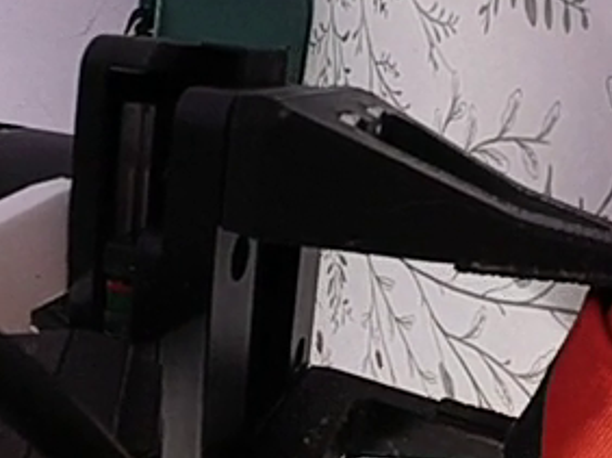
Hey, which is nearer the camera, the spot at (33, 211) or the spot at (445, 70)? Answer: The spot at (33, 211)
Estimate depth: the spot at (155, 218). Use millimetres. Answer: About 118 mm
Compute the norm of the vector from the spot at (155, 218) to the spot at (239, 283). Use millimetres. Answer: About 17 mm
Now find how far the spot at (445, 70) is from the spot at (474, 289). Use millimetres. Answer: About 74 mm
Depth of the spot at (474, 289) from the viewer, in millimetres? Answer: About 221 mm
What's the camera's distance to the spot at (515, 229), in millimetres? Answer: About 110 mm
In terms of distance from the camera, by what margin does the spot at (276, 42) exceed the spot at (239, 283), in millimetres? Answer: About 267 mm
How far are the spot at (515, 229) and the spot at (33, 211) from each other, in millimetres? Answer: About 75 mm
